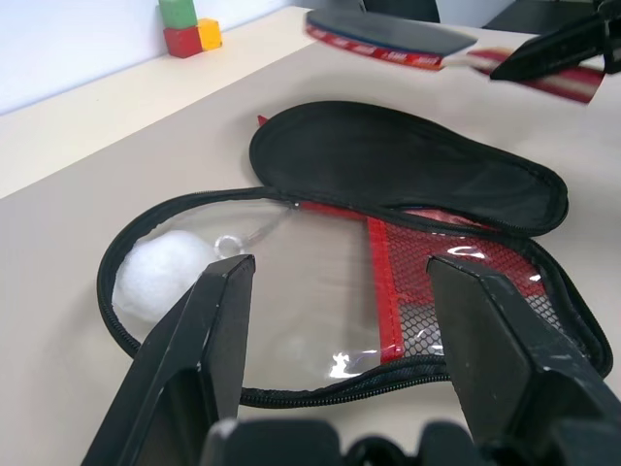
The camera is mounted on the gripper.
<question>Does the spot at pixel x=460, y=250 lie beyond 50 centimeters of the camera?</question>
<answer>no</answer>
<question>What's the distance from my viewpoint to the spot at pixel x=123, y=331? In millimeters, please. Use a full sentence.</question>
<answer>The camera is separated from the spot at pixel x=123, y=331 by 159 millimeters.</answer>
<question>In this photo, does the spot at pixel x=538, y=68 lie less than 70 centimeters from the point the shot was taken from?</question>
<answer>yes</answer>
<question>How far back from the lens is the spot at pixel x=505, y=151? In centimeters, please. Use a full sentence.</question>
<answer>The spot at pixel x=505, y=151 sits 32.8 centimeters from the camera.</answer>
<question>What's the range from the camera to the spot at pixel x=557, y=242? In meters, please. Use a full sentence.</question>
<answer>The spot at pixel x=557, y=242 lies at roughly 0.257 meters from the camera.</answer>
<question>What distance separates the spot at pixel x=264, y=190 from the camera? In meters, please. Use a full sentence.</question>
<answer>Measured from the camera, the spot at pixel x=264, y=190 is 0.292 meters away.</answer>
